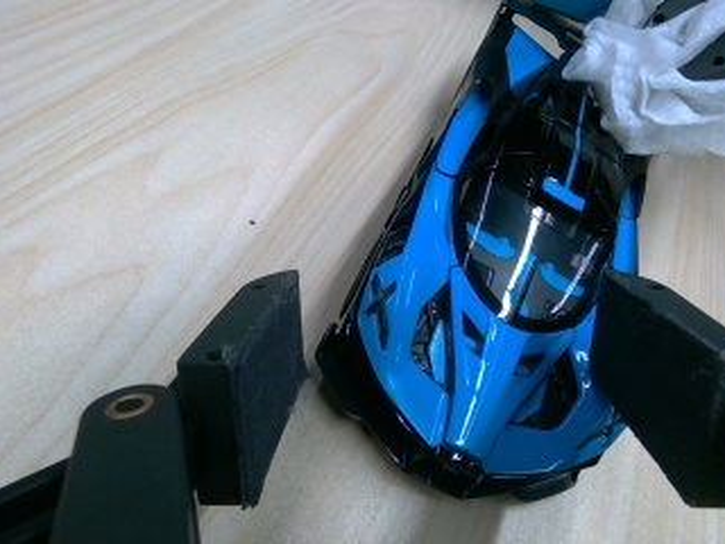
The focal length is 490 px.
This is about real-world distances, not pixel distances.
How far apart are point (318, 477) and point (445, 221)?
6.2cm

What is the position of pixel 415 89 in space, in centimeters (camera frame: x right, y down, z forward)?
(2.0, -6.7, 18.1)

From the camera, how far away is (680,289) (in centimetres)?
15.3

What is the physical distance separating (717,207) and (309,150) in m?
0.16

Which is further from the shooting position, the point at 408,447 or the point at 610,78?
the point at 610,78

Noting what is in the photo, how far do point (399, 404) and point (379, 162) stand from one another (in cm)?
8.6

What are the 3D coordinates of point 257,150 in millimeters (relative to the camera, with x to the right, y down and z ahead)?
(-31, -36, 149)

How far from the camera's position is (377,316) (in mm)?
103

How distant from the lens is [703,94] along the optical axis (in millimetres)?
127

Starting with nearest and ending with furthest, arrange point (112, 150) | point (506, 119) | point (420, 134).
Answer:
point (506, 119) → point (112, 150) → point (420, 134)

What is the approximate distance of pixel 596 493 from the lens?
0.368ft

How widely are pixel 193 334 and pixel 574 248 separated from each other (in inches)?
3.44

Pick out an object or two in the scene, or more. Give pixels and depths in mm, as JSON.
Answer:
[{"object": "wipe", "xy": [674, 91], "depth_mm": 129}]

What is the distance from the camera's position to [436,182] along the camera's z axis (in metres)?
0.11

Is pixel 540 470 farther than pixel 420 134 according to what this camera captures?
No

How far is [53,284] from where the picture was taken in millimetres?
116

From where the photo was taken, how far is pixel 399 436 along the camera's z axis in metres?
0.10

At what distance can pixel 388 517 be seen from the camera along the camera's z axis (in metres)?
0.10
